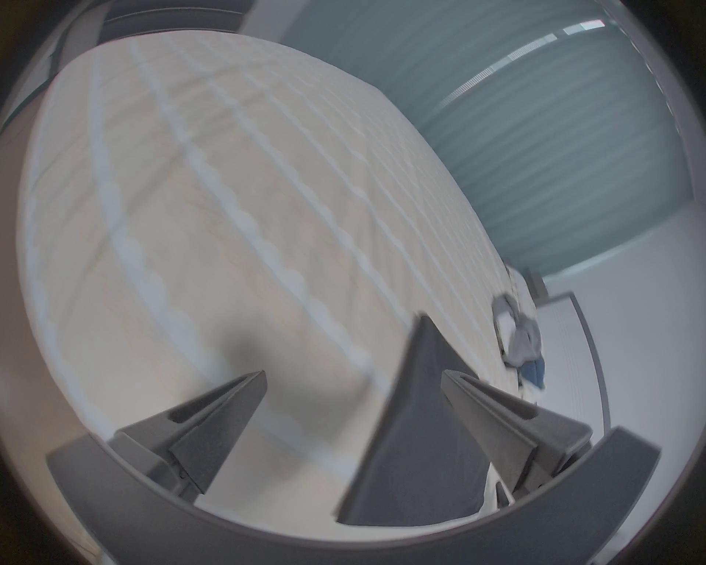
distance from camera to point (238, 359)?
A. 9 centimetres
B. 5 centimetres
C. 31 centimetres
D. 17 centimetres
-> A
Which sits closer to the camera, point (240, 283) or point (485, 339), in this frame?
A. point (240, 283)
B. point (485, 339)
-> A
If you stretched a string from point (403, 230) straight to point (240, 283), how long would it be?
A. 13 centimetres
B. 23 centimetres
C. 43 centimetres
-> B
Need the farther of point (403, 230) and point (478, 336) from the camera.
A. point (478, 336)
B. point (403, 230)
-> A
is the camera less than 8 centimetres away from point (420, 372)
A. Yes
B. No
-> B
